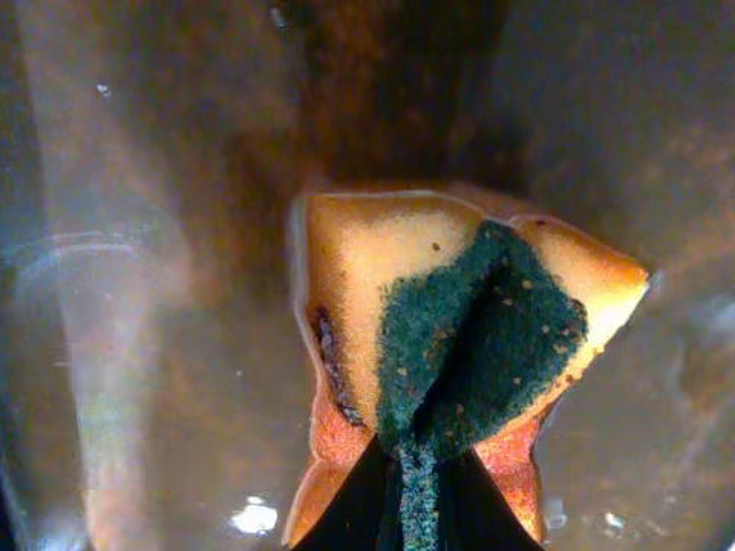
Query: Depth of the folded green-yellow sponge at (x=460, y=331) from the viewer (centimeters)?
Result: 7.5 cm
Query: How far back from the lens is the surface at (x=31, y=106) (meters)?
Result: 0.079 m
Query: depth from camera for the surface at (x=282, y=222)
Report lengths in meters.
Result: 0.084 m
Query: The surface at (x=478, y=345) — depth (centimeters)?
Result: 7.5 cm
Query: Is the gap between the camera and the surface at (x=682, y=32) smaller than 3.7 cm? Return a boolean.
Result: false
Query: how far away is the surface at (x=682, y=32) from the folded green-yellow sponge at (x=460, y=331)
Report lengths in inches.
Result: 2.2 in
